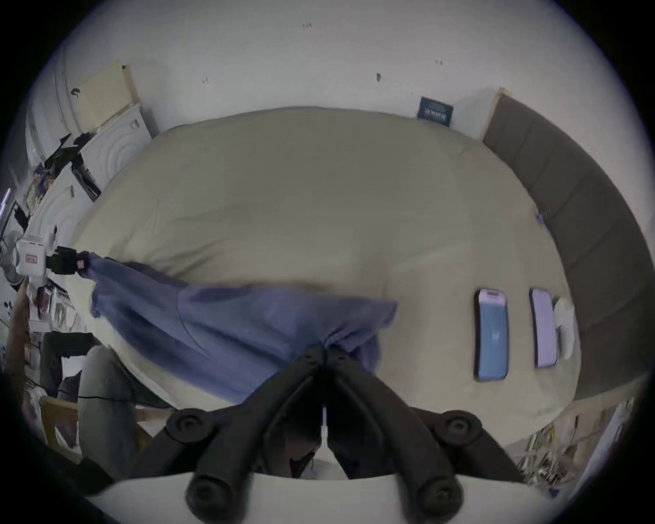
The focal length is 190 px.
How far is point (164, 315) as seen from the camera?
203mm

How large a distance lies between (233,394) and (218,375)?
0.101ft

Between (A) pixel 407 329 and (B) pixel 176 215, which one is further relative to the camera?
(B) pixel 176 215

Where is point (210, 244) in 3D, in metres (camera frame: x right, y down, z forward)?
(-0.216, -0.033, 0.315)

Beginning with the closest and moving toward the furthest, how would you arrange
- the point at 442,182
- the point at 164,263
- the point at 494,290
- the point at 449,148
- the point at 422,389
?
the point at 422,389 < the point at 494,290 < the point at 164,263 < the point at 442,182 < the point at 449,148

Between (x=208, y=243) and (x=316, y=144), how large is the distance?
40.1 cm

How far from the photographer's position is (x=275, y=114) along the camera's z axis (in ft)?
2.33

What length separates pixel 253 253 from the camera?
304 mm

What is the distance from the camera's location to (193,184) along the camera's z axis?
1.381 feet

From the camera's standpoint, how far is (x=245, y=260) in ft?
0.98

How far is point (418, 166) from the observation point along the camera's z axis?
17.05 inches

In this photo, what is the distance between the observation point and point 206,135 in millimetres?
632

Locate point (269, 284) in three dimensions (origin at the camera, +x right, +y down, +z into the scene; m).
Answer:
(-0.086, 0.032, 0.277)

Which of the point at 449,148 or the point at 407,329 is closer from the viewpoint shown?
the point at 407,329

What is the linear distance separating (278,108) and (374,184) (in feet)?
2.62

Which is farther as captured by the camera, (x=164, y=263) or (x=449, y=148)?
(x=449, y=148)

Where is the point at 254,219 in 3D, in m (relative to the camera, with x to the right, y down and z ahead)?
(-0.137, -0.081, 0.342)

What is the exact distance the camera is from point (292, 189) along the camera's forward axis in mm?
382

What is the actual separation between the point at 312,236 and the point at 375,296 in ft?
0.46

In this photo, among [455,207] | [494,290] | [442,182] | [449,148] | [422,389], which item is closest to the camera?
[422,389]

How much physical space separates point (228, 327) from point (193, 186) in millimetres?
424

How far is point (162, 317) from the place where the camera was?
201mm

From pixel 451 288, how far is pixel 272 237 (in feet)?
1.00
